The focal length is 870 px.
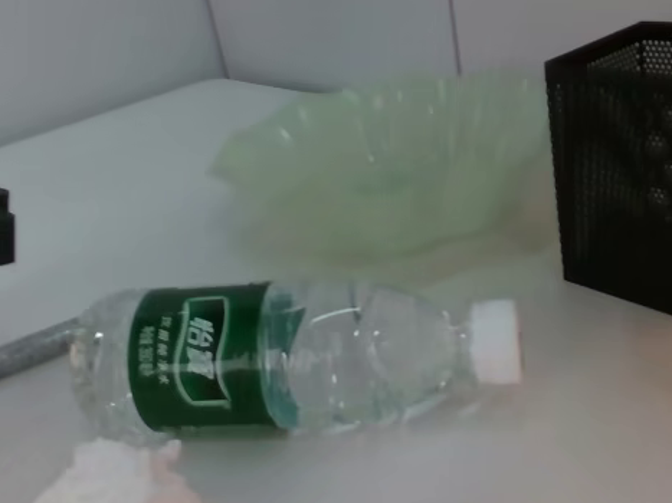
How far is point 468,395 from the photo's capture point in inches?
14.06

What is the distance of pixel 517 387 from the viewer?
35.6 cm

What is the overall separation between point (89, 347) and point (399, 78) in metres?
0.340

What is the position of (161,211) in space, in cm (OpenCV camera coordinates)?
(-12.4, -2.8, 62.4)

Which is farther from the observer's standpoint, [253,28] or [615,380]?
[253,28]

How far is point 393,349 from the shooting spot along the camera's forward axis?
33.3 centimetres

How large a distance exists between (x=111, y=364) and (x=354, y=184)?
27.1cm

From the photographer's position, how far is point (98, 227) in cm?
61.6

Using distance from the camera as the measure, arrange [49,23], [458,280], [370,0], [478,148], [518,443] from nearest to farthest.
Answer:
1. [518,443]
2. [458,280]
3. [478,148]
4. [370,0]
5. [49,23]

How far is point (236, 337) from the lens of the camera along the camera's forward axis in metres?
0.331

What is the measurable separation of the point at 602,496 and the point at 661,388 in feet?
0.214

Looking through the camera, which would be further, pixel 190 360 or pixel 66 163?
pixel 66 163

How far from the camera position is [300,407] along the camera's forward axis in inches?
13.08

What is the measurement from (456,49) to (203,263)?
0.907ft

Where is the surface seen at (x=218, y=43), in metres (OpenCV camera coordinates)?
(-0.133, -0.234, 0.983)

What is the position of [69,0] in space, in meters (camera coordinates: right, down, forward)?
(-0.266, -0.252, 0.882)

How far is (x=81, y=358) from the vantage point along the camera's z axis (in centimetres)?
35.0

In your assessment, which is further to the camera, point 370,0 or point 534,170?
point 370,0

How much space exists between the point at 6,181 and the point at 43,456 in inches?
17.29

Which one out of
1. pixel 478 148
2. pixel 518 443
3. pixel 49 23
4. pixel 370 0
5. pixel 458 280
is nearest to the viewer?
pixel 518 443

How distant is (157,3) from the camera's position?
3.068 ft

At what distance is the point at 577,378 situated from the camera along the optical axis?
1.160ft
